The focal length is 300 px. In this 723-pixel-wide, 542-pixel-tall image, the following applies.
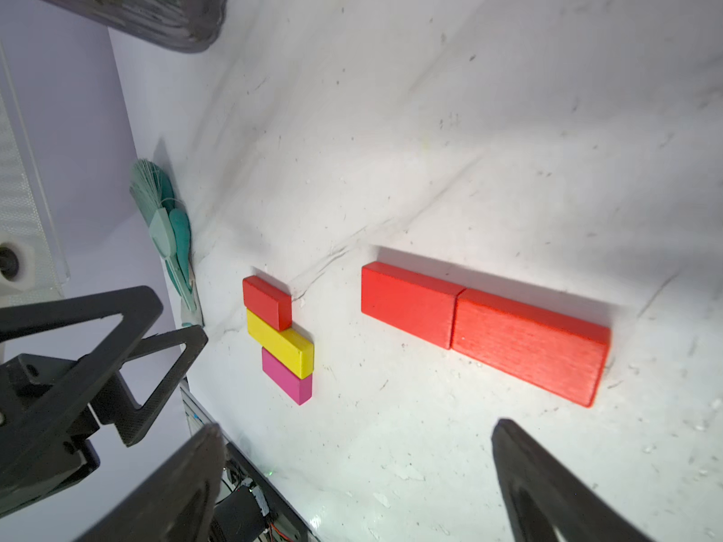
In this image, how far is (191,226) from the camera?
390 millimetres

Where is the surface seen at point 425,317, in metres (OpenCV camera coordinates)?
(0.034, 0.023, 0.164)

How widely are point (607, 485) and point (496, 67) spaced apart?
17.8 centimetres

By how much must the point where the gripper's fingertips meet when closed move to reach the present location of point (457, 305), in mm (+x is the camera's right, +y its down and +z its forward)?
(48, -33, 54)

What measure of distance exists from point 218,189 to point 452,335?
27.6 cm

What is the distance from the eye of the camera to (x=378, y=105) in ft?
0.55

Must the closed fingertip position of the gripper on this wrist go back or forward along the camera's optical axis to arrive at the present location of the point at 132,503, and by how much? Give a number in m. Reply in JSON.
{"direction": "back", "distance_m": 0.031}

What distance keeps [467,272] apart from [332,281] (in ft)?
0.34

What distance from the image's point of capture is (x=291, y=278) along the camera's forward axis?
0.27 m

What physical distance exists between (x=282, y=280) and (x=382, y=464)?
164 mm

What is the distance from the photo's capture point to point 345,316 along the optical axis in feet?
0.75

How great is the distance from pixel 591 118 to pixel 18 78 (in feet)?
2.11

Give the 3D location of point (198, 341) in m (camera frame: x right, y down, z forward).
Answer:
(-0.122, 0.049, 0.226)

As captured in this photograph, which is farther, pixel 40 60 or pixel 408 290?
pixel 40 60

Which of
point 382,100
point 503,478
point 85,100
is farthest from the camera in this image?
point 85,100

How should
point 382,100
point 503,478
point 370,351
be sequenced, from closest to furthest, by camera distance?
point 503,478 < point 382,100 < point 370,351

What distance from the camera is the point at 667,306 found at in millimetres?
112

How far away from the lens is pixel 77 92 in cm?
43.4

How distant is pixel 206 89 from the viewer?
284mm

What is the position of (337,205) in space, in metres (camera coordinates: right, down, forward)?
(-0.017, -0.042, 0.207)

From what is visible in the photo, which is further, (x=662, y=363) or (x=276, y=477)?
(x=276, y=477)

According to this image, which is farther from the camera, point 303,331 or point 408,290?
point 303,331

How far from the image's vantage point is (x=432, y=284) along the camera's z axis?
163 mm

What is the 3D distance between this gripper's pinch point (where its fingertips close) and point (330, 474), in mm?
246

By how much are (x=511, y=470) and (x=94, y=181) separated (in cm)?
63.2

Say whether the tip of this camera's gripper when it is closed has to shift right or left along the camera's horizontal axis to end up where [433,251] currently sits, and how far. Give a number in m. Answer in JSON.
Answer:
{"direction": "right", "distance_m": 0.041}

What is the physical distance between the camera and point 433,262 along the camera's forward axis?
17.0cm
